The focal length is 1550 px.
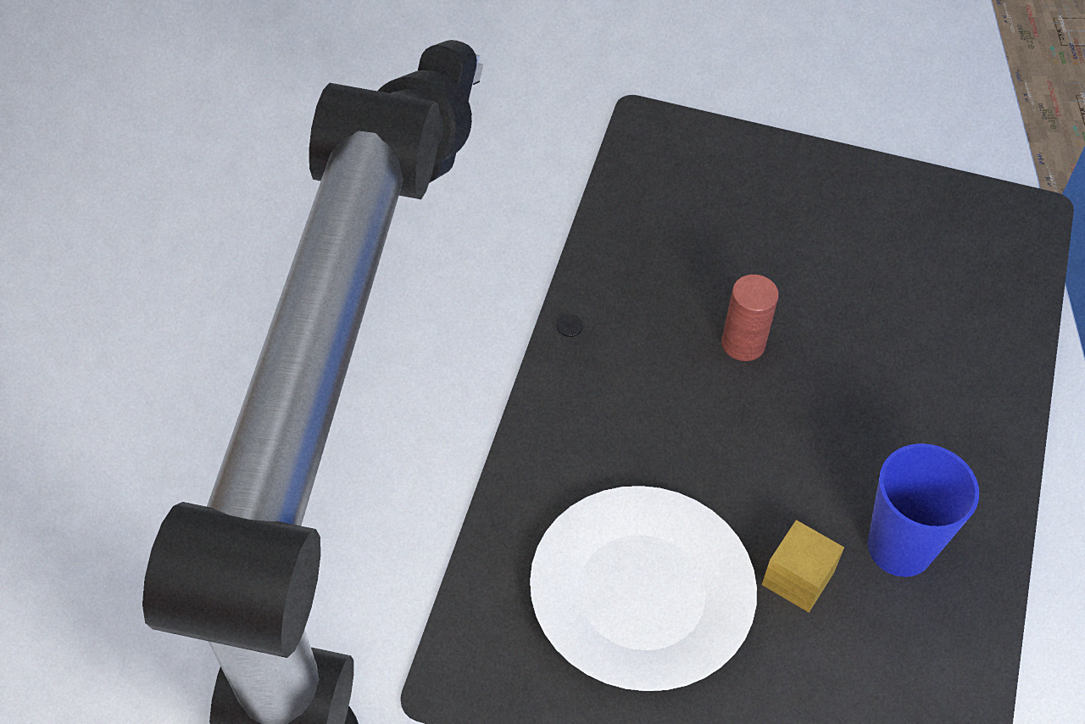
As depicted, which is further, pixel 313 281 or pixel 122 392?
pixel 122 392

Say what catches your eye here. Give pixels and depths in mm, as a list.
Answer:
- cup (923, 499): 1212 mm
- plate (643, 588): 1194 mm

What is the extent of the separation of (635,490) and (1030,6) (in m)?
1.870

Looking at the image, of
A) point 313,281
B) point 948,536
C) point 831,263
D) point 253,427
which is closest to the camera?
point 253,427

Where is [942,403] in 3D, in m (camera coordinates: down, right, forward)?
(0.035, 0.337, 1.308)

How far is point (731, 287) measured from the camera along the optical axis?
1.371 metres

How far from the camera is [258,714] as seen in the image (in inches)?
38.09

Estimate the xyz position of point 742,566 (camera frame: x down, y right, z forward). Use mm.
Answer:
(158, 154, 1196)

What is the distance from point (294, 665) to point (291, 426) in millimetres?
147

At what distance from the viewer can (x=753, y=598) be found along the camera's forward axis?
118.0 centimetres

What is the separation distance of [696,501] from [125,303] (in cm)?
52.0

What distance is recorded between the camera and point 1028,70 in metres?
2.664

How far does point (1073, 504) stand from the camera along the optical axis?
125.9cm

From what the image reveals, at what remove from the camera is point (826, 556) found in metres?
1.173

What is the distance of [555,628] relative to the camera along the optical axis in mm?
1161

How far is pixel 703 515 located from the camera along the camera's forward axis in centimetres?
122.1

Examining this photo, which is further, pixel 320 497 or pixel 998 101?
pixel 998 101

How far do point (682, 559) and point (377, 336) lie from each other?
12.97 inches
